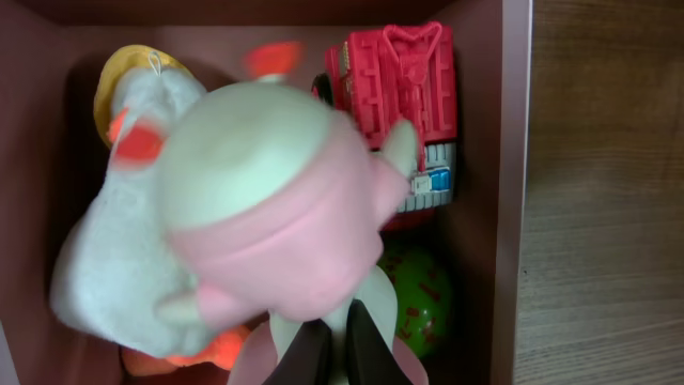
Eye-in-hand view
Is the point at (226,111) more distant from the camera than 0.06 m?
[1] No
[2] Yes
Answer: [2]
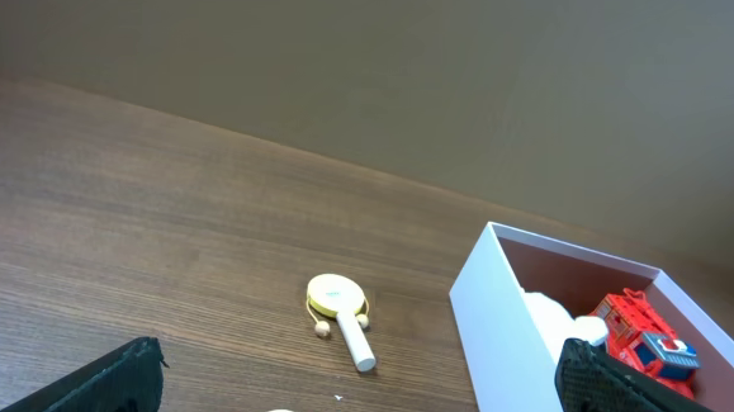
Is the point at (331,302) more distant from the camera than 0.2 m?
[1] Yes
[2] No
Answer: [1]
